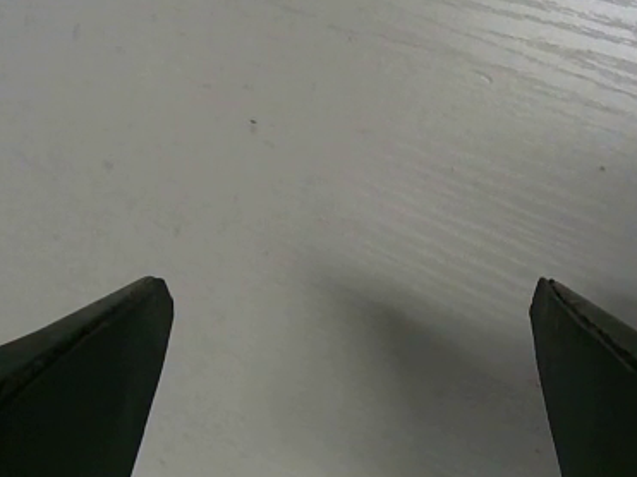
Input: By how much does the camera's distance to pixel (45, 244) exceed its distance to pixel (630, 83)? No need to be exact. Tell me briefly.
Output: Around 5 inches, I think.
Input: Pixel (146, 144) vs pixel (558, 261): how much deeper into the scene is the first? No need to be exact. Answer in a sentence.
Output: Depth difference is 3 inches.
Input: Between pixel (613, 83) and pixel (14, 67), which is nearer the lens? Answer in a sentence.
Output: Pretty sure it's pixel (613, 83).
